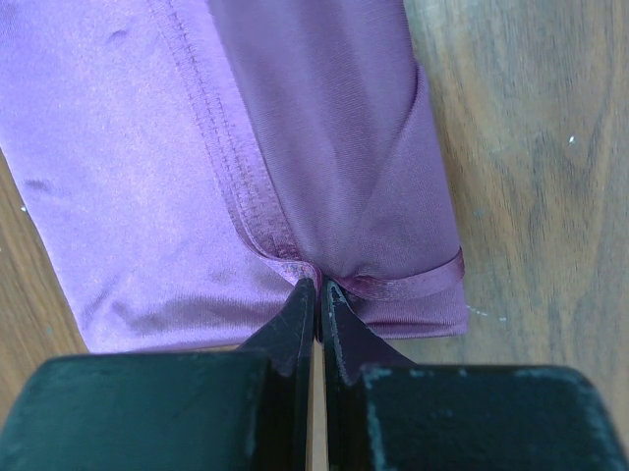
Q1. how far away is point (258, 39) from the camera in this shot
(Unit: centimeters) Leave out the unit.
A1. 12.7

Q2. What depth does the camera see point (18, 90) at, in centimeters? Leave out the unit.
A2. 15.3

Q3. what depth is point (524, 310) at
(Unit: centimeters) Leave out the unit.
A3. 14.1

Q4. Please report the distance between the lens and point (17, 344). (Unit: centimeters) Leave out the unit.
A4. 20.9

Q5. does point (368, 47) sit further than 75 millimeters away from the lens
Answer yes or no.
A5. Yes.

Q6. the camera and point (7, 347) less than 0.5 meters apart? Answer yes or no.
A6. Yes.

